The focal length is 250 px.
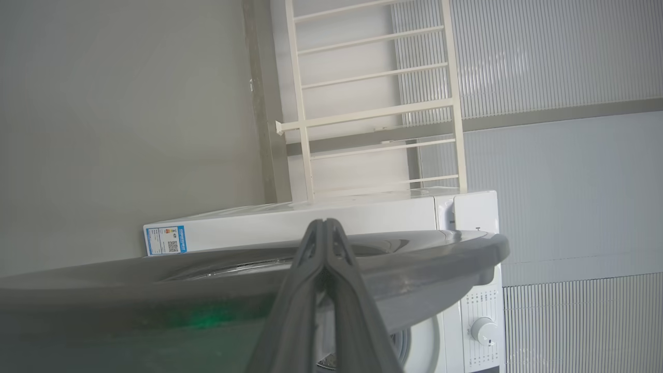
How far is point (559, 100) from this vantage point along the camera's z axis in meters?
1.117

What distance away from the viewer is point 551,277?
1.171 meters

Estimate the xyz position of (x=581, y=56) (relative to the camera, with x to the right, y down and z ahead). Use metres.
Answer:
(1.145, -0.569, 1.089)

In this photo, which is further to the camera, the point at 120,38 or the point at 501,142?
the point at 501,142

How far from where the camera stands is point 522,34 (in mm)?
1117

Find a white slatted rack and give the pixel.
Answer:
(373, 113)

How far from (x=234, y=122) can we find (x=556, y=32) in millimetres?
1487

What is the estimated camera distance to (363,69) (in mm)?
1177

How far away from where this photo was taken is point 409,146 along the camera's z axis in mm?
1177

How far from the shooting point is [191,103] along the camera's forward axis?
0.786 metres

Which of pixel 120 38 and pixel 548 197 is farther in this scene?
pixel 548 197

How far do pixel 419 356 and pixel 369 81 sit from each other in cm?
107.1

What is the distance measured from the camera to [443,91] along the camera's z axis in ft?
3.735

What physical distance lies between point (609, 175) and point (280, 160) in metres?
1.544

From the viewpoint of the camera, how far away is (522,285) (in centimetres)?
118.8

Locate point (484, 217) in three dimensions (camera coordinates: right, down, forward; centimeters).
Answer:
(27.4, 6.6, 44.9)

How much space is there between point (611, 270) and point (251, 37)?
203.2cm
